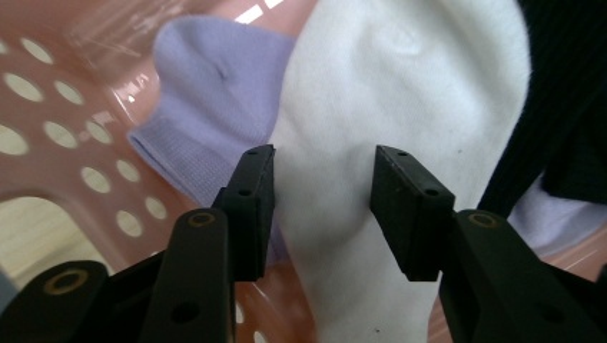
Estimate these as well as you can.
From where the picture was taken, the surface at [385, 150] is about 9.2 cm away.
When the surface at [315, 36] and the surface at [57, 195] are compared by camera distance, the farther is the surface at [315, 36].
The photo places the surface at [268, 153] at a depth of 9.6 cm.
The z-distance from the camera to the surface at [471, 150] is 10.7 cm.
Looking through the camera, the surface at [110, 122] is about 10.8 cm away.
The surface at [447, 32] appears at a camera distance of 10.1 cm.
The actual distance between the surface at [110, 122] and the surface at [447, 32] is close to 11.8 cm.
